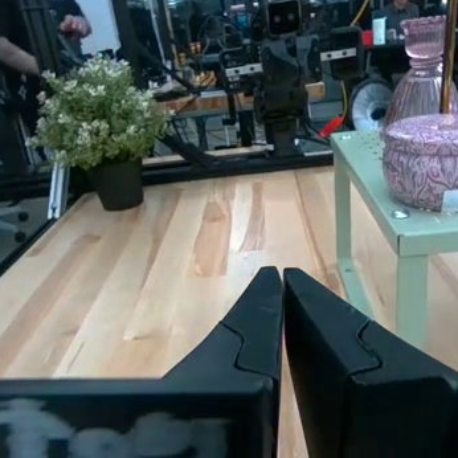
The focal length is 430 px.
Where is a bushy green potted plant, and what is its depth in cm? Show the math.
Pixel: (105, 119)
Edge pixels: (45, 73), (142, 159)
Apparent size = √((142 - 45)² + (159 - 73)²) = 130 px
Real size ≈ 17.5 cm
Depth = focal length × real size / apparent size = 430 × 17.5 / 130 = 57.9 cm
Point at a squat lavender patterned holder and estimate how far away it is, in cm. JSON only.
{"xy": [445, 155], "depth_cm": 20.5}
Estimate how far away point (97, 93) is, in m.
0.562
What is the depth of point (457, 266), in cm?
41.2
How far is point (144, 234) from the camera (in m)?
0.567
